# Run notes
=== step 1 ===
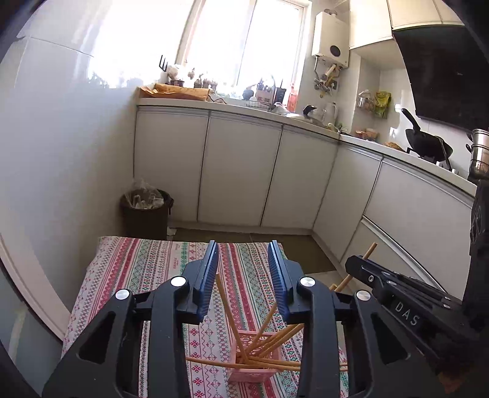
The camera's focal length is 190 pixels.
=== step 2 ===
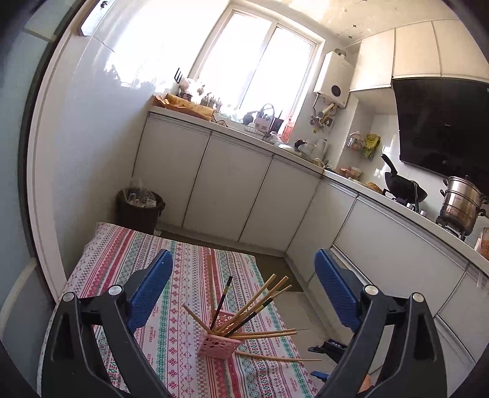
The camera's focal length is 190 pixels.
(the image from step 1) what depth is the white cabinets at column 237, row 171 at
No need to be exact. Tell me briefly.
The white cabinets at column 237, row 171 sits about 104 cm away.
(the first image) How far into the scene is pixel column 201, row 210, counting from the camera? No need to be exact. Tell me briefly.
110 cm from the camera.
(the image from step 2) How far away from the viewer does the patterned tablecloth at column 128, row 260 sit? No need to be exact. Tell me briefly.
About 46 cm.
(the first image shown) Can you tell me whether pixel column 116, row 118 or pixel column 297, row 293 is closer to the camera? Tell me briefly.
Pixel column 297, row 293 is closer to the camera.
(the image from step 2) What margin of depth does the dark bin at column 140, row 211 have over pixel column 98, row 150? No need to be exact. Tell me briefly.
31 cm, approximately.
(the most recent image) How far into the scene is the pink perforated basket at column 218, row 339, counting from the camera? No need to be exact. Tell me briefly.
Approximately 28 cm.
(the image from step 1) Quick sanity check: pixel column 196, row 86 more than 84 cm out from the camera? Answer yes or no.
Yes.
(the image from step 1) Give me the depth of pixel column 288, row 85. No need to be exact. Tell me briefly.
About 144 cm from the camera.
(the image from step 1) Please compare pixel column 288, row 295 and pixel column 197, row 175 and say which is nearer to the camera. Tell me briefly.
I'd say pixel column 288, row 295.
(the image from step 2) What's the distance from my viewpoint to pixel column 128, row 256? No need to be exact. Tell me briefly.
Roughly 47 cm.
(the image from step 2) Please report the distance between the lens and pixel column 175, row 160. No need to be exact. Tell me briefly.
Looks like 104 cm.
